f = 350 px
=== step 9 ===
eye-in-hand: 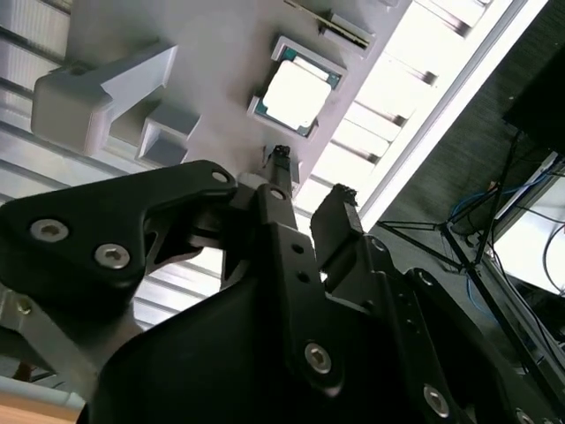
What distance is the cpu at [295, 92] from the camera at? 26.7 cm.
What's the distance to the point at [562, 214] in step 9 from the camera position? 117.4 cm.
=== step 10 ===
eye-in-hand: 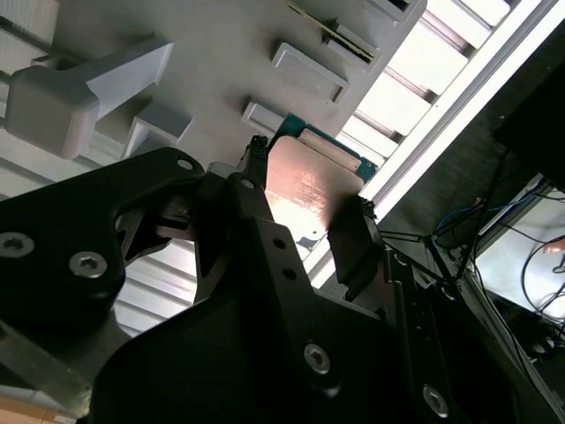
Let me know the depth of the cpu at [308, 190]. 15.1 cm.
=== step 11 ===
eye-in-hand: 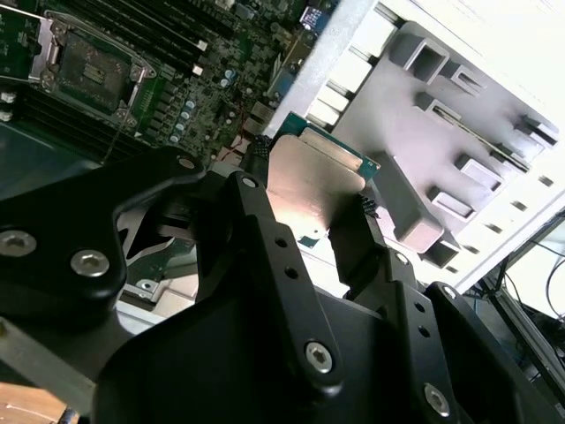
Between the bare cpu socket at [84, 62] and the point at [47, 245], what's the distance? 33.0 cm.
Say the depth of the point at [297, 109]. 20.1 cm.
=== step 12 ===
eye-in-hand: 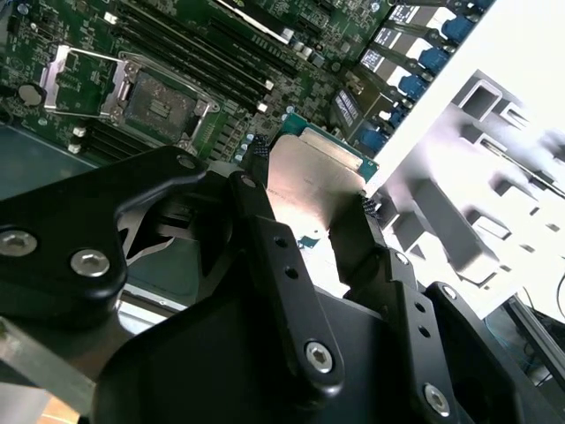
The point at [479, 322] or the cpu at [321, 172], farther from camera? The cpu at [321, 172].
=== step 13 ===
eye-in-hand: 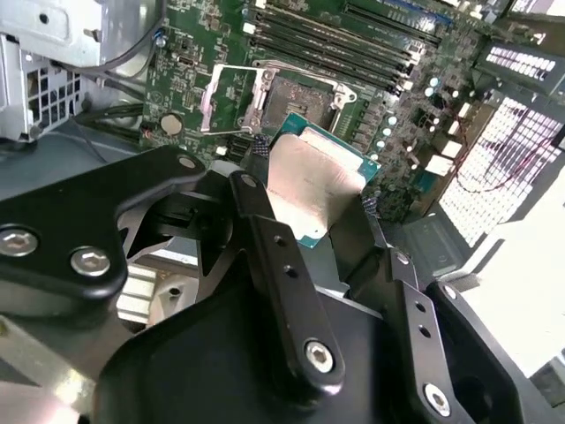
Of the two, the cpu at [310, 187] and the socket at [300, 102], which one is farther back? The socket.
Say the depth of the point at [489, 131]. 30.5 cm.
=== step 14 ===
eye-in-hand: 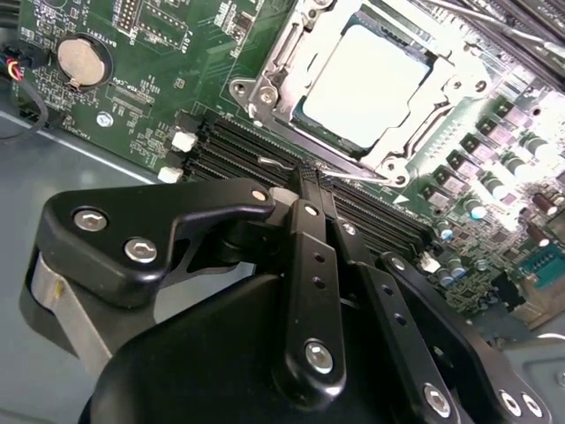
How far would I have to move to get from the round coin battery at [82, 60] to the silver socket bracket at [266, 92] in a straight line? 8.1 cm.
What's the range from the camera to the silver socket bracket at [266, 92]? 15.7 cm.
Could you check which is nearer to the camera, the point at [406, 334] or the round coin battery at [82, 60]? The point at [406, 334].
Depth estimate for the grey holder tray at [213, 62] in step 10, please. 25.7 cm.
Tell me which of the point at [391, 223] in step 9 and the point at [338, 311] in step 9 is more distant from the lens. The point at [391, 223] in step 9.
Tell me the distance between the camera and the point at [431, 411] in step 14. 6.1 cm.
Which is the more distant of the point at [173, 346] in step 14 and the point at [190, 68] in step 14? The point at [190, 68] in step 14.
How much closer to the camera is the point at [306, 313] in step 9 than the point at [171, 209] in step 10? 3.2 cm.
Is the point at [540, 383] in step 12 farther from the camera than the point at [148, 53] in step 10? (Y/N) Y.
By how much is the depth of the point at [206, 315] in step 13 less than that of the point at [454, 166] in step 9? 117.1 cm.
